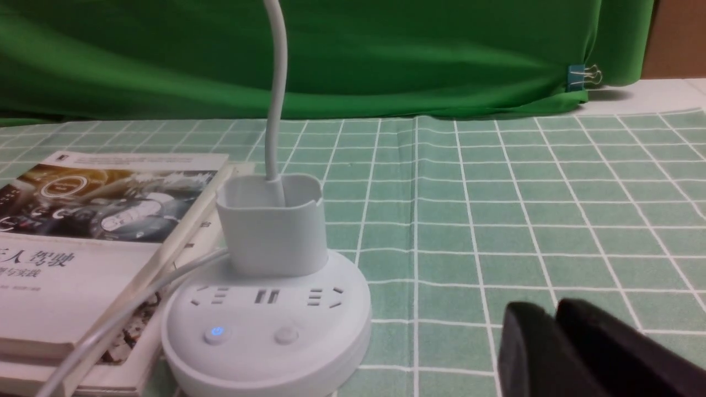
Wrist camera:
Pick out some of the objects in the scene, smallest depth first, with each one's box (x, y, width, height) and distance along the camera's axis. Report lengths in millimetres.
- white round power strip: [162, 250, 209, 147]; 304 mm
- book: [0, 209, 224, 188]; 319 mm
- book: [0, 151, 229, 210]; 392 mm
- green cloth: [0, 109, 706, 288]; 450 mm
- green cloth: [0, 0, 652, 125]; 655 mm

